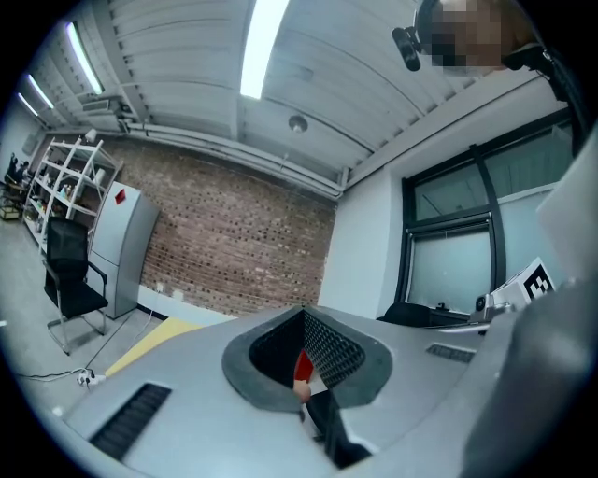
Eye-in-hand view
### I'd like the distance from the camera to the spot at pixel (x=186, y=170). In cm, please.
163.4 centimeters

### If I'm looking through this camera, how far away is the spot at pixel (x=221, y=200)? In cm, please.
179.1 centimeters

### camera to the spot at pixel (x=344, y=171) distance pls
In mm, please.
2029 millimeters

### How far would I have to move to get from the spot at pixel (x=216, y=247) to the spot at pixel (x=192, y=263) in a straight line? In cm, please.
39.1 centimeters

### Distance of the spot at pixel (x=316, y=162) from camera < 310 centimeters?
Yes

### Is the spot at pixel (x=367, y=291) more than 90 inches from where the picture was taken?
No

